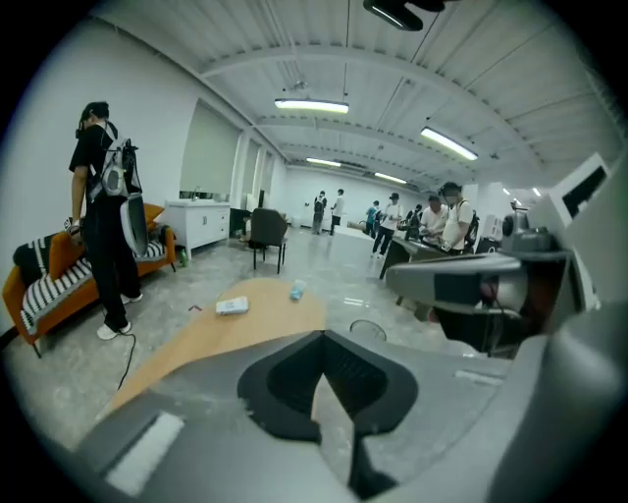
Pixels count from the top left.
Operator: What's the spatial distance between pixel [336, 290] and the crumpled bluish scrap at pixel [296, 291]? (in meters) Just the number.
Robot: 1.1
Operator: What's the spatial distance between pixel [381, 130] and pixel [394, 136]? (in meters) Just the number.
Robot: 0.3
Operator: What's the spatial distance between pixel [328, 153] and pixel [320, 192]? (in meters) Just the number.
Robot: 1.5
